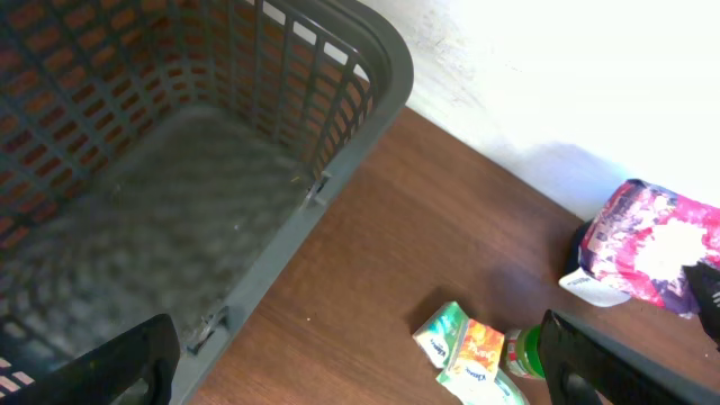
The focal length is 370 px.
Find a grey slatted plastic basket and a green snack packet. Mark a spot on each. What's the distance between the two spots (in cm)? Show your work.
Grey slatted plastic basket: pixel (198, 111), depth ≈ 50.3 cm
Green snack packet: pixel (435, 336), depth ≈ 47.3 cm
Offset across the image ≈ 44.0 cm
Depth offset = 50.3 − 47.3 = 3.0 cm
Total distance = √(offset across the image² + depth offset²) = √(44.0² + 3.0²) = 44.1 cm
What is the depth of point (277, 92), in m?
0.425
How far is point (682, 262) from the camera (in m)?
0.422
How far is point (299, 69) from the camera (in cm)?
38.2
